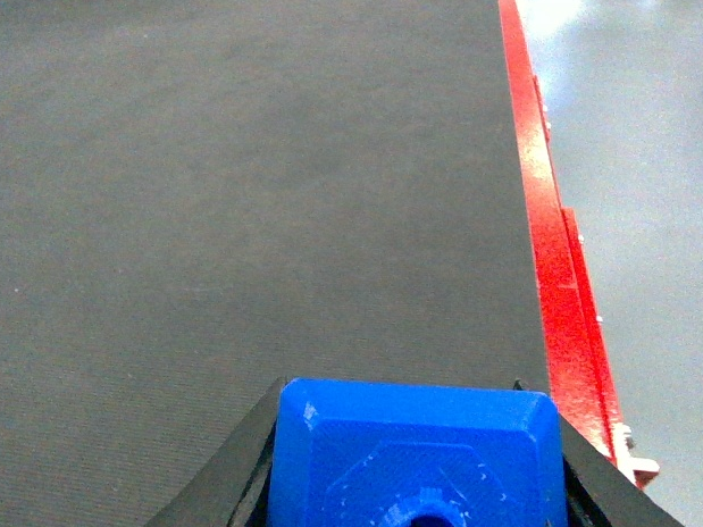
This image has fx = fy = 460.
The distance from the spot at x=421, y=148 to the red-framed table at pixel x=553, y=277 is 8.4in.
The distance from the spot at x=613, y=445 to the spot at x=396, y=81 is 20.2in.
The distance from the spot at x=283, y=68 to the spot at x=61, y=278 is 17.5in.
The distance from the spot at x=535, y=479 to the spot at x=603, y=468 is 0.6in.
Of the red-framed table at pixel x=553, y=277 and the spot at x=613, y=445, the more distant from the viewpoint is the red-framed table at pixel x=553, y=277.
Looking through the camera, the spot at x=283, y=68 is about 27.1in away.
Of the spot at x=535, y=479 and the spot at x=61, y=278, the one sitting further away is the spot at x=61, y=278.
